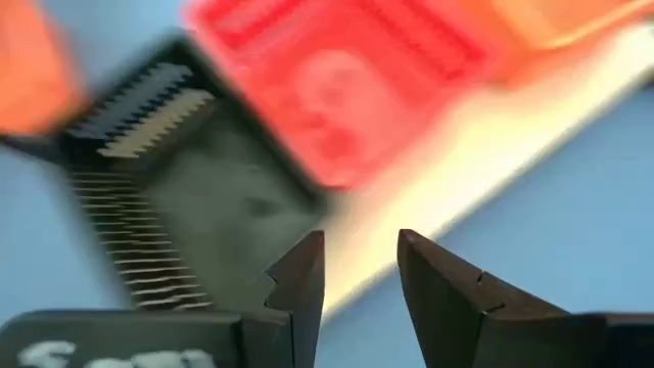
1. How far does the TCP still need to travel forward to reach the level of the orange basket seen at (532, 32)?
4.6 inches.
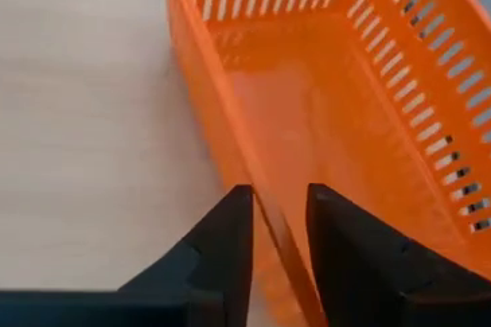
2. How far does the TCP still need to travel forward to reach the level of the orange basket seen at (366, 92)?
4.0 inches.
